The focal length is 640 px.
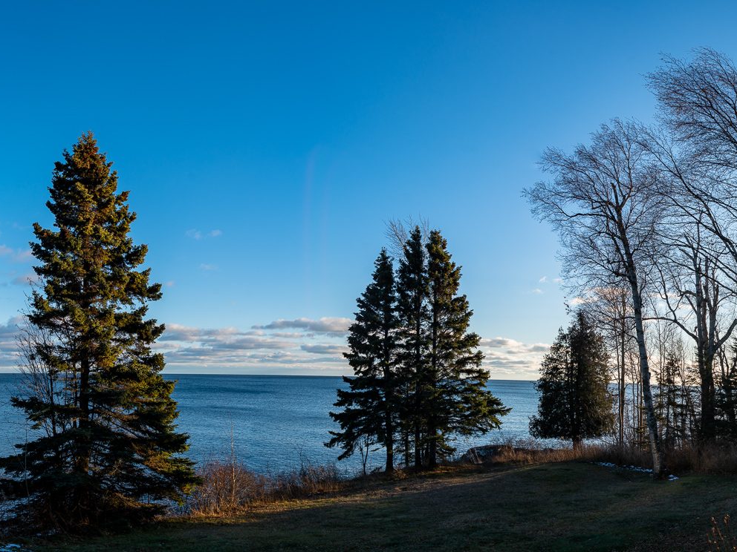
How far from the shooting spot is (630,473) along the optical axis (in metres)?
25.4

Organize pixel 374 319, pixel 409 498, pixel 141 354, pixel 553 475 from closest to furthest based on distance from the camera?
pixel 141 354 < pixel 409 498 < pixel 553 475 < pixel 374 319

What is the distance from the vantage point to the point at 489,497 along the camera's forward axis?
67.4 ft

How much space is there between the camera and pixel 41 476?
1437cm

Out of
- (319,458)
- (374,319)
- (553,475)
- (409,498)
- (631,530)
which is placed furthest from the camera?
(319,458)

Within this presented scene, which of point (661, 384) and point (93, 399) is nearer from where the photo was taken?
point (93, 399)

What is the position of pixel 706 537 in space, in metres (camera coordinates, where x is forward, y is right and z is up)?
(11.77, 5.24, -4.23)

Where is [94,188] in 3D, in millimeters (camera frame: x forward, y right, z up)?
(16334, -7456, 2379)

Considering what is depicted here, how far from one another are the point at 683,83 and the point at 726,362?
99.6ft

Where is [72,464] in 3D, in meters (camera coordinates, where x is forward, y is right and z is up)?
(14.86, -7.38, -4.75)

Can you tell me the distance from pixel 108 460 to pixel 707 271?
27.3 m

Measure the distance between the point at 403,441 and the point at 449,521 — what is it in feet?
46.6

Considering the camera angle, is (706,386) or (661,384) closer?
(706,386)

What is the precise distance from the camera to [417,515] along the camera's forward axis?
17714 millimetres

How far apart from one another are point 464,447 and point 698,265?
26723 millimetres

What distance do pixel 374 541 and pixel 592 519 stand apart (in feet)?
16.8

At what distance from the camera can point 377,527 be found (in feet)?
52.4

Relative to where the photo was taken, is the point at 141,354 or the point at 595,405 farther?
the point at 595,405

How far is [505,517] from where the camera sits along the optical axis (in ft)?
55.0

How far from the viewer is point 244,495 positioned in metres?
21.6

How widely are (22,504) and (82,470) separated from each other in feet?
5.76

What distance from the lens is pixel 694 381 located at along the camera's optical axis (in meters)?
42.2

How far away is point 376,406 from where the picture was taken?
30.4 m
